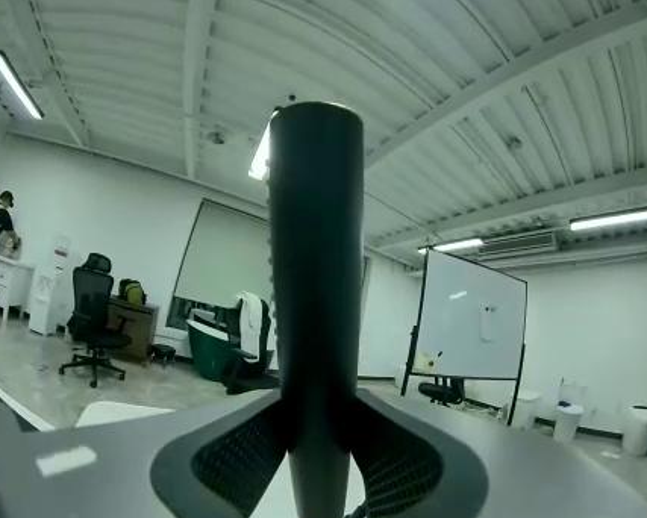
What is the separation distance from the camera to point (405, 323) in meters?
4.882

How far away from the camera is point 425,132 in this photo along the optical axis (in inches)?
68.43

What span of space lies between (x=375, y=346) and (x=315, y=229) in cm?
488.3

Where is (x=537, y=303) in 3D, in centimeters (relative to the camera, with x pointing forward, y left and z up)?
(285.9, -344.0, -63.4)

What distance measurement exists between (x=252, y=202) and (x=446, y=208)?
10.186ft

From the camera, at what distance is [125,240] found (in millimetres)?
2899

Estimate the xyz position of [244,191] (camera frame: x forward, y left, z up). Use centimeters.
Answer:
(361.8, 127.9, 111.6)

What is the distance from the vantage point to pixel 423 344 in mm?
1379

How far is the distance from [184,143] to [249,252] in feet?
6.325

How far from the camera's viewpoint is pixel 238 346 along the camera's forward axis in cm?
186.2

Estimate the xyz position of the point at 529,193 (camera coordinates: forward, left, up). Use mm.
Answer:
(2166, -2427, 840)

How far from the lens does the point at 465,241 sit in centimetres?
306.6

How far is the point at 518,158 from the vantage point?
5.958 ft

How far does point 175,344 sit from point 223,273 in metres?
1.354

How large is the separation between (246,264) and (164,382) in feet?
7.129

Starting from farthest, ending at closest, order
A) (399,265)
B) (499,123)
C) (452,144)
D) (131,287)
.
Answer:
1. (399,265)
2. (131,287)
3. (452,144)
4. (499,123)

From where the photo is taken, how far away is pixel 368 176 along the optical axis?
9.130 feet

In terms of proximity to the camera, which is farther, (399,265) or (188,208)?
(399,265)

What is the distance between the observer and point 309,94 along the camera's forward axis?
5.977 feet

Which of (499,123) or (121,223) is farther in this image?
(121,223)

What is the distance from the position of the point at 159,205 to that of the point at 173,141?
1.091 meters

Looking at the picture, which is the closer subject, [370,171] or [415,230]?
[370,171]

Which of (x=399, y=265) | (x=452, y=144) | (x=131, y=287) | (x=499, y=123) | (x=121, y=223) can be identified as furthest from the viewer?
(x=399, y=265)
